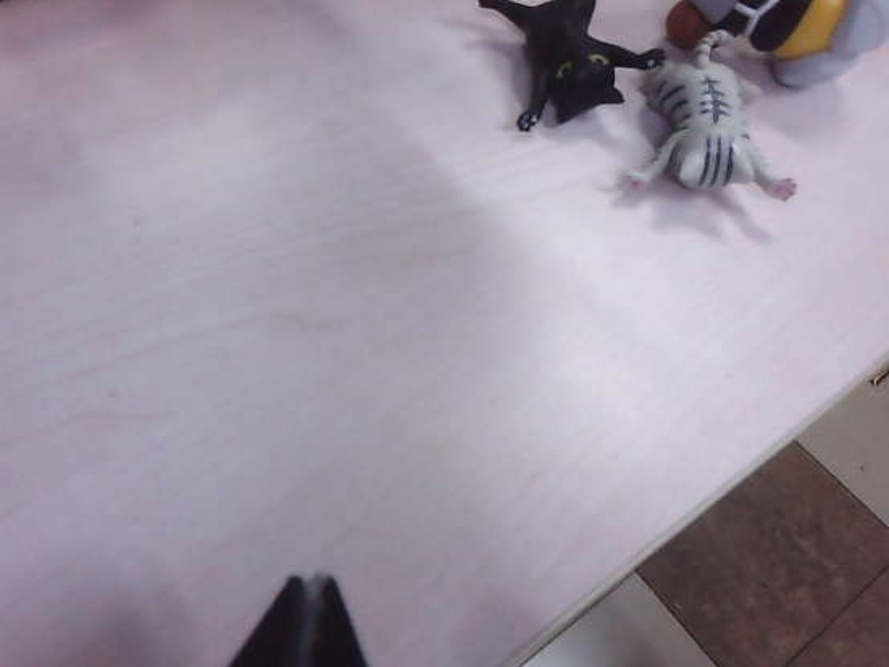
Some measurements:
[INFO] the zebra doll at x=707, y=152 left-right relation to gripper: Right
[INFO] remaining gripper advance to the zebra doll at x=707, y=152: 13 cm
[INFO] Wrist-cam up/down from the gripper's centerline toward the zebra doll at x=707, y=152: Up
